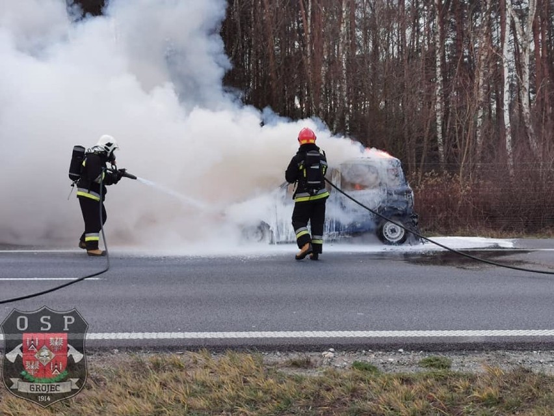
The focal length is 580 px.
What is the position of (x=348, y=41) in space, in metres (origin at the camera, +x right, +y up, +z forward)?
(2.38, 5.54, 19.38)

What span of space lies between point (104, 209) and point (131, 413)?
670cm

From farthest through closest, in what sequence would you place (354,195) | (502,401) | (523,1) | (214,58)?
(523,1), (214,58), (354,195), (502,401)

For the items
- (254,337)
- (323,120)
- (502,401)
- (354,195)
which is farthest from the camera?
(323,120)

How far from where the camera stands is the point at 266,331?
4.91 metres

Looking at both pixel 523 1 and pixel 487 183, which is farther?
pixel 523 1

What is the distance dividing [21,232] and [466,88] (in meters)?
16.7

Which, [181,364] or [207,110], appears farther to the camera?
[207,110]

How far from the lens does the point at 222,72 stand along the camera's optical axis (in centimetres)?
1264

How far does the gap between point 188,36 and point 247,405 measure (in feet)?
33.0

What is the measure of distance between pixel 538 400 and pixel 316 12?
711 inches

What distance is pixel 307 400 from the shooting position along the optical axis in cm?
338

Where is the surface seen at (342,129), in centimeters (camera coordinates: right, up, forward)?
(205, 242, 1802)

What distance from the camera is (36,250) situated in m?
9.98

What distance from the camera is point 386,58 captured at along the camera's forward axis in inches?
764

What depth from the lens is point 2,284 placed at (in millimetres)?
6777

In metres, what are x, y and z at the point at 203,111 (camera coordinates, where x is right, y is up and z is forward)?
(-1.49, 1.94, 11.70)

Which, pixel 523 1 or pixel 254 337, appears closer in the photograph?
pixel 254 337

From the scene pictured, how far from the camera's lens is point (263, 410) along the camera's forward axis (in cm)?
324

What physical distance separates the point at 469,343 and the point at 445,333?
27cm

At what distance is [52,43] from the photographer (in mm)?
12234

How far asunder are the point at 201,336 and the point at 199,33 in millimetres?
8673

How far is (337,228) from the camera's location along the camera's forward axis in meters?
10.3
